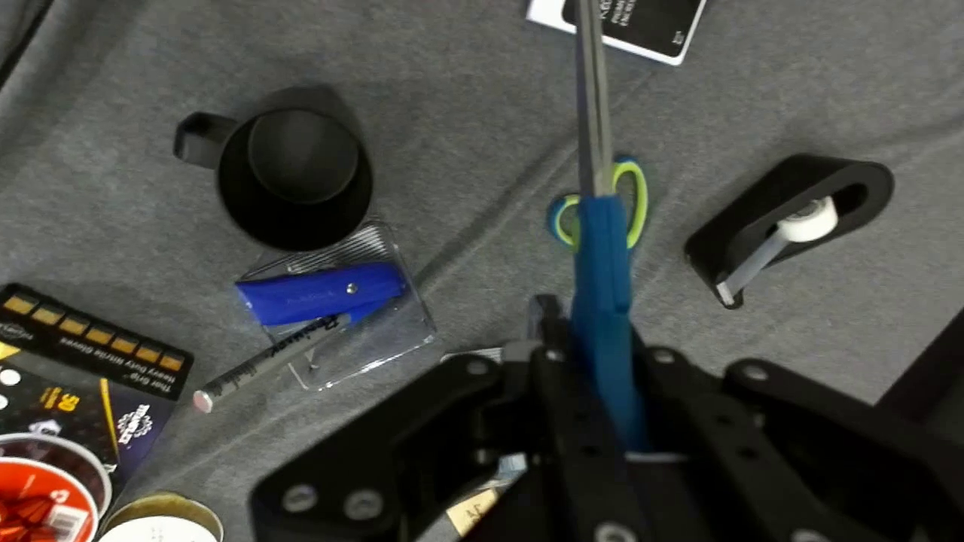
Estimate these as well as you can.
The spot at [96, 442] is 5.9 cm above the table.
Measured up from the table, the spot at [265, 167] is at 3.2 cm.
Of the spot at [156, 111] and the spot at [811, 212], the spot at [811, 212] is higher.
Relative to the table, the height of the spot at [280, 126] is 2.8 cm.
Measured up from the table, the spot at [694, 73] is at 0.0 cm.
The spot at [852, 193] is 4.3 cm above the table.
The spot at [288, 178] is 2.8 cm above the table.
